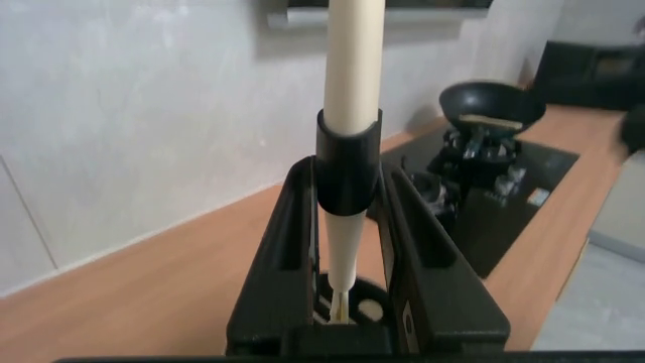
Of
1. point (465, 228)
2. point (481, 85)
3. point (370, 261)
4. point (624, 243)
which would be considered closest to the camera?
point (370, 261)

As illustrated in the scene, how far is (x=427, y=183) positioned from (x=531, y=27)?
123.6cm

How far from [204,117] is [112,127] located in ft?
0.495

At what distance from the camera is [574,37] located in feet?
5.076

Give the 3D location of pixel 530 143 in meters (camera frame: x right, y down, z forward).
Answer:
(0.632, -0.127, 0.976)

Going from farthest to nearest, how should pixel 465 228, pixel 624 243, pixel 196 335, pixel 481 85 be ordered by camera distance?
pixel 624 243, pixel 481 85, pixel 465 228, pixel 196 335

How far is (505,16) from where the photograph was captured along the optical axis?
1.247 m

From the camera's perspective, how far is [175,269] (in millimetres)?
521

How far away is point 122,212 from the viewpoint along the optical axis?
56.5 cm

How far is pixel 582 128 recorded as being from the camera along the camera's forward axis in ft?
3.622

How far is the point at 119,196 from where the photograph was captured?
1.804 ft

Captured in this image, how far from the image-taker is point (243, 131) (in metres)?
0.679

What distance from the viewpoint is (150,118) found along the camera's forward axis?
537 mm

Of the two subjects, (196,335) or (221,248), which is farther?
(221,248)

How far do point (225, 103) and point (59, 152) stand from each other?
0.892 ft

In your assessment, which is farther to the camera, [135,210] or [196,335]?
[135,210]

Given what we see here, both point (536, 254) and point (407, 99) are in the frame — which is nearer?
point (536, 254)

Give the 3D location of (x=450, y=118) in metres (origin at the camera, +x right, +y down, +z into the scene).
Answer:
(0.357, -0.185, 0.894)

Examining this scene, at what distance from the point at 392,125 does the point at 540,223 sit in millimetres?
499

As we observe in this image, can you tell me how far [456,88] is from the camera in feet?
3.250

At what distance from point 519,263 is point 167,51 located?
68.8 cm

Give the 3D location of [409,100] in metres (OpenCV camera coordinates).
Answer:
(0.281, -0.270, 1.032)

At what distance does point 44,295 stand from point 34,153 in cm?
20.3
